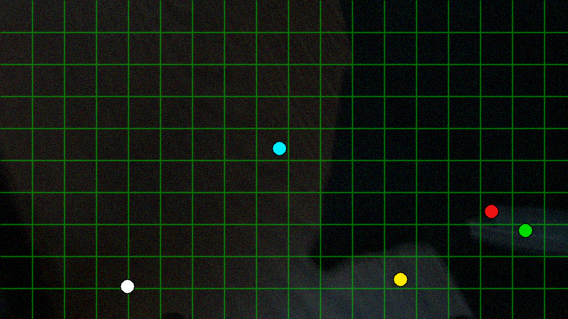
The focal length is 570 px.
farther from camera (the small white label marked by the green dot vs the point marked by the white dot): The point marked by the white dot.
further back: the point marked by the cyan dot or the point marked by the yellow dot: The point marked by the cyan dot.
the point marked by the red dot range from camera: 20.6 cm.
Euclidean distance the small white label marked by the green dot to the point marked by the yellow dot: 5.5 cm.
